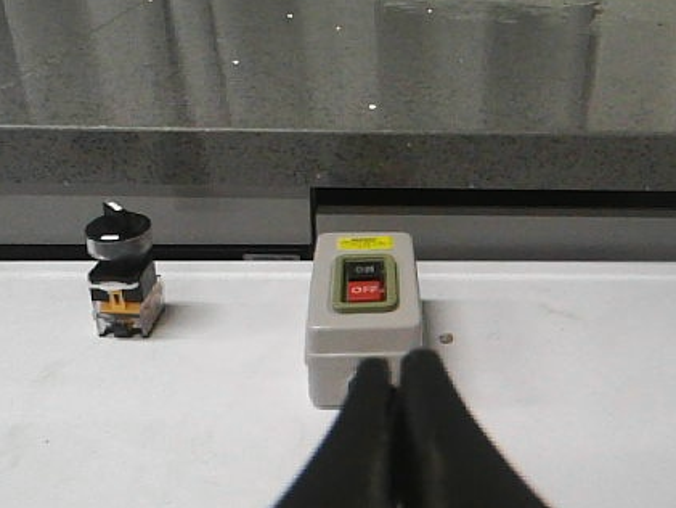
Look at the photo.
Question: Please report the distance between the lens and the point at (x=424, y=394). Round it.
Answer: Approximately 10 cm.

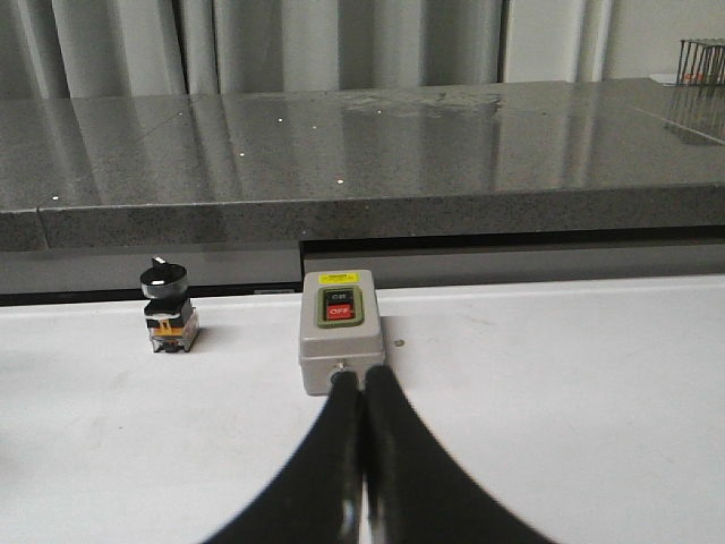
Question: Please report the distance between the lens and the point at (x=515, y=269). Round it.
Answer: Approximately 54 cm.

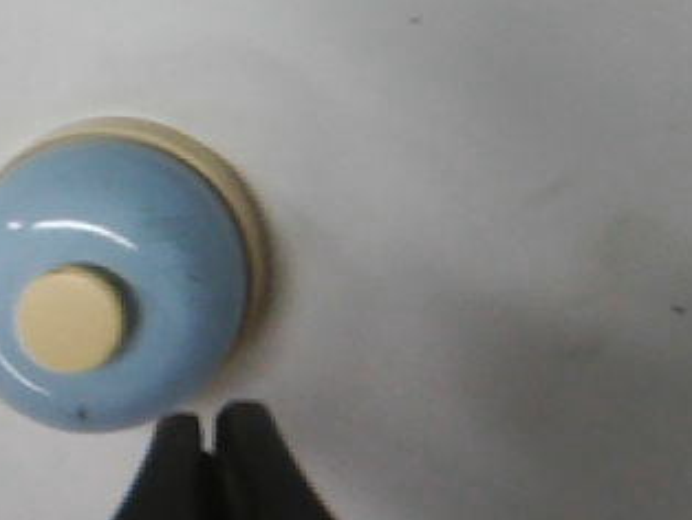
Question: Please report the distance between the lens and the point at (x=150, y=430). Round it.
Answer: Approximately 24 cm.

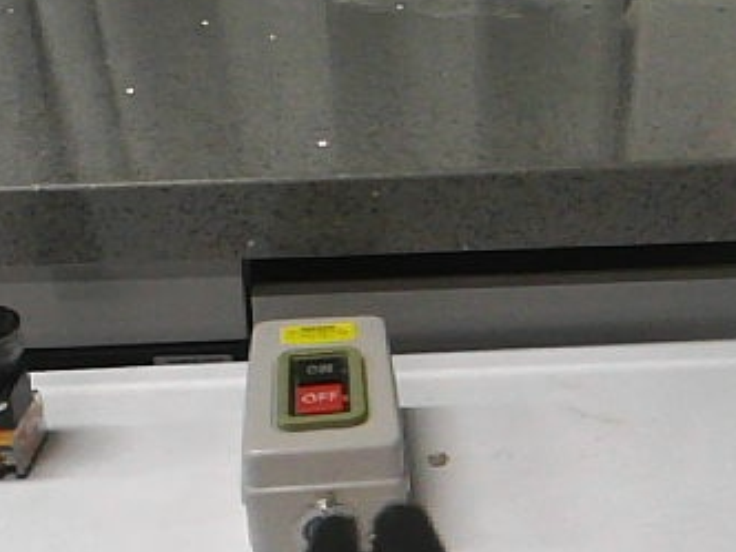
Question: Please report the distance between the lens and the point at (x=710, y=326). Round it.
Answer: Approximately 55 cm.

